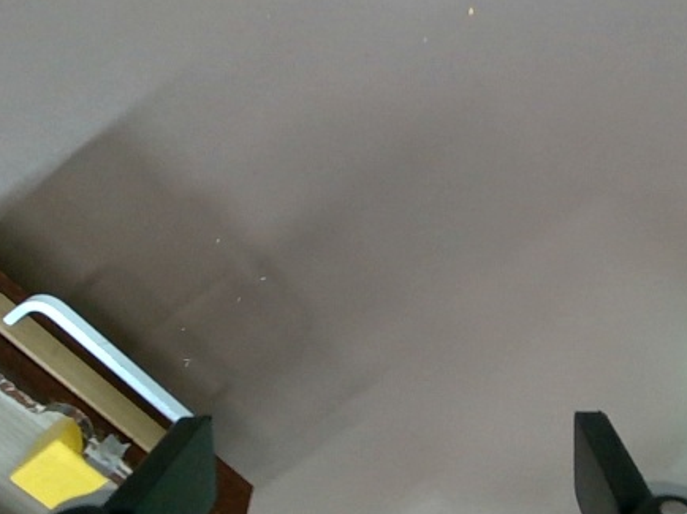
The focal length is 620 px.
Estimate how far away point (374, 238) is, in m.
0.579
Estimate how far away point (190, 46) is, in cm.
51.2
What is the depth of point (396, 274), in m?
0.593
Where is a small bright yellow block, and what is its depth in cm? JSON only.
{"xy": [56, 475], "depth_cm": 43.7}
